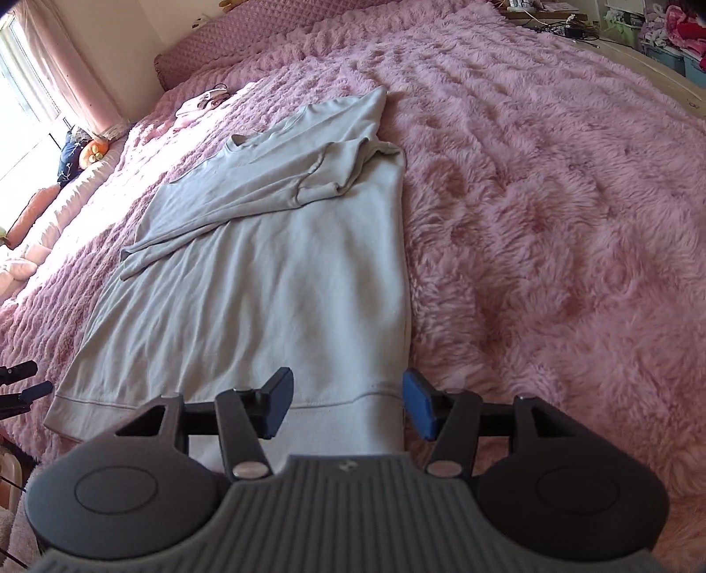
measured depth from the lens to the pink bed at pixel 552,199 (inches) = 8.2
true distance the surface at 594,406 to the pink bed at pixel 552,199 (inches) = 6.2
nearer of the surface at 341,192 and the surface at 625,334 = surface at 625,334
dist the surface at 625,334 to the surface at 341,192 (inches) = 11.0
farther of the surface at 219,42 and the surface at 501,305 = surface at 219,42
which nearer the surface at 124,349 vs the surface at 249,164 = surface at 124,349
